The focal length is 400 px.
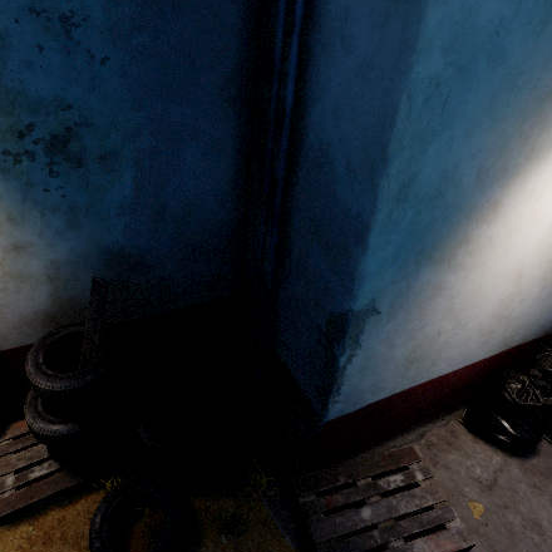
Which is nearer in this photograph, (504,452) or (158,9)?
(158,9)

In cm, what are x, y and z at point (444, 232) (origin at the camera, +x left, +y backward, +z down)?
(-104, -258, -29)

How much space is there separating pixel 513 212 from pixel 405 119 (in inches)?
53.7

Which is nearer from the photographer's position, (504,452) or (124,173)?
(124,173)

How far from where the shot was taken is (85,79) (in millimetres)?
2488

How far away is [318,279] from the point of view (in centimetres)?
289

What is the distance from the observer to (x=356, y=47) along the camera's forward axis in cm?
201

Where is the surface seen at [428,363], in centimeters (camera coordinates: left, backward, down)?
(-126, -358, 70)

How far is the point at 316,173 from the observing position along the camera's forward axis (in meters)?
2.60

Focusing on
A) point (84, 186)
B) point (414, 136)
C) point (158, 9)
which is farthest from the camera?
point (84, 186)

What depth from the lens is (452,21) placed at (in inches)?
66.7

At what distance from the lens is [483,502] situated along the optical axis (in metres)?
3.83

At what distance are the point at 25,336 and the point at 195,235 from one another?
5.73ft

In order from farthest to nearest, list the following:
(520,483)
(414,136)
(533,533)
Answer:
(520,483) → (533,533) → (414,136)

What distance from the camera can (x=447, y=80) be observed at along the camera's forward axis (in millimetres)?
1873

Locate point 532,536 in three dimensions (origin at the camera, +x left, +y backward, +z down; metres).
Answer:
(-2.05, -3.67, 2.07)

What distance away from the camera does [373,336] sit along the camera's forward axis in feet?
9.58

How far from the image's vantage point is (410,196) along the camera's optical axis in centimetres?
223

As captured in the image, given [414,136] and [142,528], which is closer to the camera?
[414,136]

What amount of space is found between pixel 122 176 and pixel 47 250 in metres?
0.86

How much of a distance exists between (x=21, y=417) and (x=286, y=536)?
8.80 feet

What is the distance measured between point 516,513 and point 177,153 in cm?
414

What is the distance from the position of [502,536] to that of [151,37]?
15.4ft
